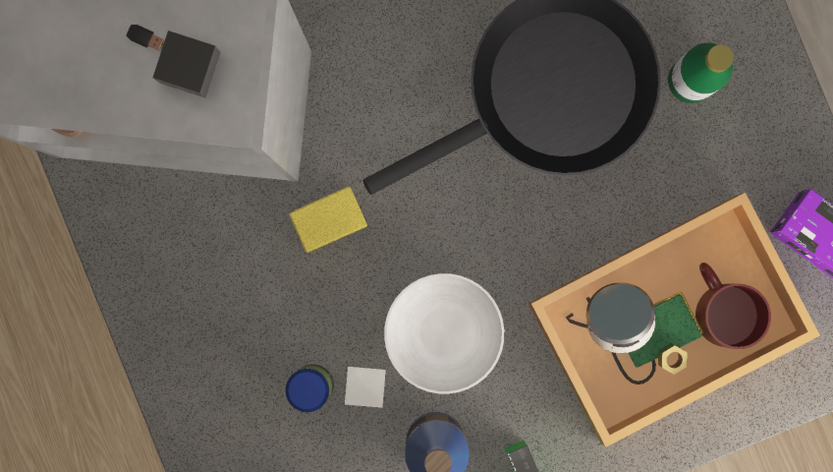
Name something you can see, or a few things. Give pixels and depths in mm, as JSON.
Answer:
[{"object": "pan", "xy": [554, 88], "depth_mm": 2368}, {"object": "plug", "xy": [143, 36], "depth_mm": 1813}]

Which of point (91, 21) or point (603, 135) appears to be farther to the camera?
point (603, 135)

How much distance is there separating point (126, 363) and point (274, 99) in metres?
0.59

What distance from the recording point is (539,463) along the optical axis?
235.9 cm

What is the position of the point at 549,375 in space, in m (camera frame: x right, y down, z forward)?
(0.171, 0.178, 2.362)

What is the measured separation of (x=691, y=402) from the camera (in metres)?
2.29

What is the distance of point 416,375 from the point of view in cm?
233.5

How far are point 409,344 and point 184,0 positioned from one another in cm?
68.5

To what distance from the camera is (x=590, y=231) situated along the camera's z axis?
7.766 feet

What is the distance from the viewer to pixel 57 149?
91.22 inches

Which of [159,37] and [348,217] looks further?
[348,217]

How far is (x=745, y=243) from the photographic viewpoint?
2363mm

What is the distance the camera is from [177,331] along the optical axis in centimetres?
236.4

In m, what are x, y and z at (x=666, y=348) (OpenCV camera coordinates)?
(0.313, 0.141, 2.307)

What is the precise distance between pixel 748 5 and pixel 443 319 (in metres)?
0.56

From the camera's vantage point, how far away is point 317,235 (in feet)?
7.67

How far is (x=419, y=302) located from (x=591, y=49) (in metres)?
0.39
